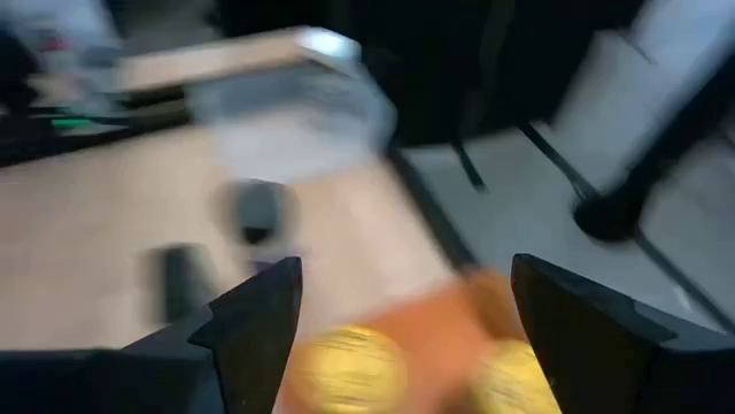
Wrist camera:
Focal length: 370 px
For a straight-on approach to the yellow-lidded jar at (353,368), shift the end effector 19 mm left and 88 mm down.
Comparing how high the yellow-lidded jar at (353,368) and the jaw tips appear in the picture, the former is lower.
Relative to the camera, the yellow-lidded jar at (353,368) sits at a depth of 190 mm.
